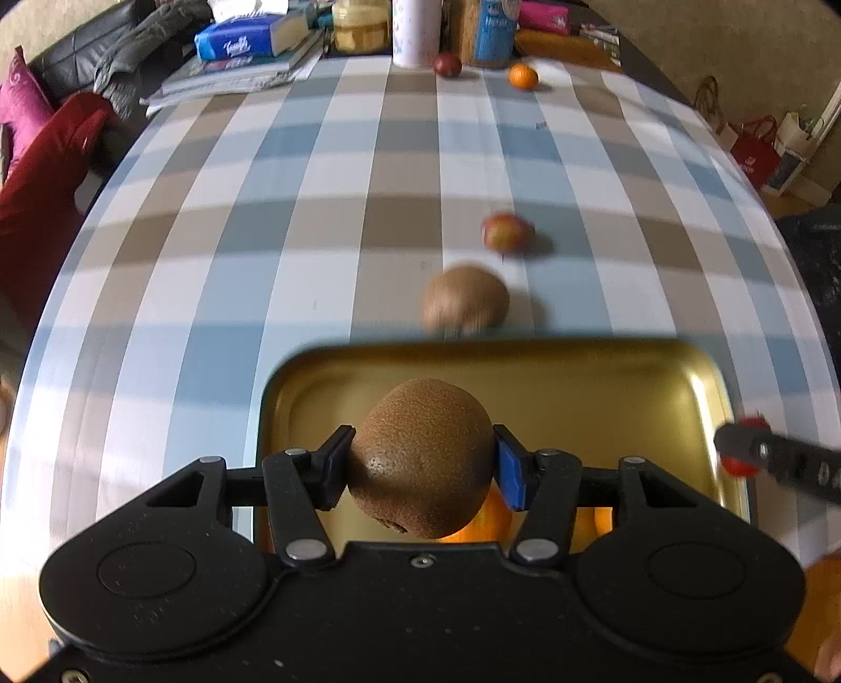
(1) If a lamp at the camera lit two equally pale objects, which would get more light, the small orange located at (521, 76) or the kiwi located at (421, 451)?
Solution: The kiwi
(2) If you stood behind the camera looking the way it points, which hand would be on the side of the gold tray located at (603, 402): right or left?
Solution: Right
